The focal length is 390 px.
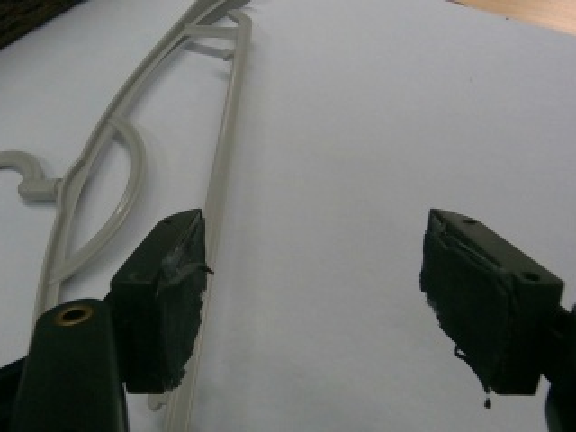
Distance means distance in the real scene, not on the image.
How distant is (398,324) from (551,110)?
0.638 ft

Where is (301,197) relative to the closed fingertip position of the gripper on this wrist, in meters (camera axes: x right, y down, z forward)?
(0.001, -0.018, 0.126)

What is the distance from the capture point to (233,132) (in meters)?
0.27

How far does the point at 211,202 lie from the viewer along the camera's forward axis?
0.24 metres

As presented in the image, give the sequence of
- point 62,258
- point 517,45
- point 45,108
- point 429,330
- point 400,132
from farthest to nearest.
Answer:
point 517,45
point 45,108
point 400,132
point 62,258
point 429,330

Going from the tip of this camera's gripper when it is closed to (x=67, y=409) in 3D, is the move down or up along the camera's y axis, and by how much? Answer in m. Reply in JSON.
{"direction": "down", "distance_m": 0.019}

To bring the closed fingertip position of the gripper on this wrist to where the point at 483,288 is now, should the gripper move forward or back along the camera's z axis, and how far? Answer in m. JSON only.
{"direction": "back", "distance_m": 0.036}

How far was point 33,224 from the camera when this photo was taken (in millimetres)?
234

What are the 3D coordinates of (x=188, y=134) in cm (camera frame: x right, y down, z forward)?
(-6.9, -5.6, 26.7)

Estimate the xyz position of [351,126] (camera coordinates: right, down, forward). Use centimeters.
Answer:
(4.3, -6.1, 26.6)

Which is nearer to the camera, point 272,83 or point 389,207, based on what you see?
point 389,207

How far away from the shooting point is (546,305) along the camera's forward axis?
0.07m

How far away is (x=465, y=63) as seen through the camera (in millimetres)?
298

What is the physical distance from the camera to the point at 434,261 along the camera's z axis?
93 millimetres

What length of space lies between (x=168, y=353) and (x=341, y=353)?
13.3cm

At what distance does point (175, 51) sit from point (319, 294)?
0.765 feet

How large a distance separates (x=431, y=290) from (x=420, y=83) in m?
0.23

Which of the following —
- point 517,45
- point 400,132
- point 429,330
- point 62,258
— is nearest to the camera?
point 429,330

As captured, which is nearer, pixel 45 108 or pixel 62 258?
pixel 62 258

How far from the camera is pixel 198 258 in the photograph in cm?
9.4

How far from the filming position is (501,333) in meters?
0.07

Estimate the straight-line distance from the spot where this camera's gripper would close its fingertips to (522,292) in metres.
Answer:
0.06

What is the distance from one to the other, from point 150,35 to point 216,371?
0.28 meters

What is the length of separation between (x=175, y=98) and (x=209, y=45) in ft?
0.21

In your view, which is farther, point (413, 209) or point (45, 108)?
point (45, 108)

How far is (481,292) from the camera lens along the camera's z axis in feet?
0.25

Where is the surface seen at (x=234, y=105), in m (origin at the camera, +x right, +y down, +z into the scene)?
(-0.038, -0.079, 0.277)
